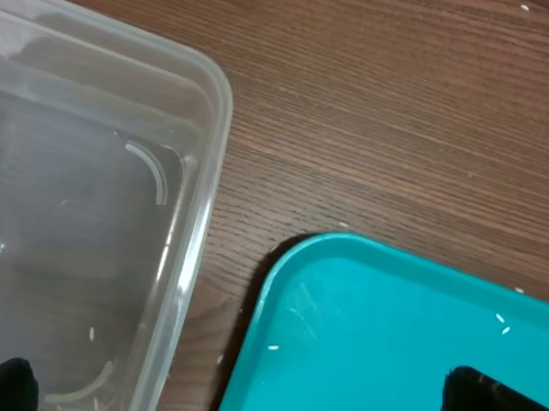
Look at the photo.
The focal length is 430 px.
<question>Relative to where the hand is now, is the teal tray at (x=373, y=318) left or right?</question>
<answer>right</answer>
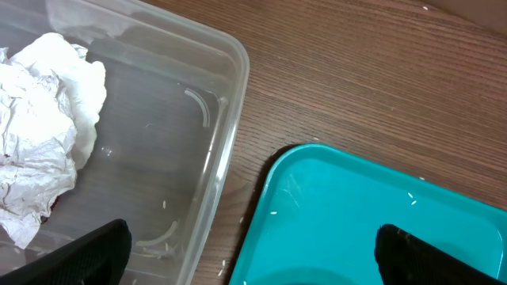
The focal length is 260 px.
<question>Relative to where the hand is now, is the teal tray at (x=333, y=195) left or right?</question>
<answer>right</answer>
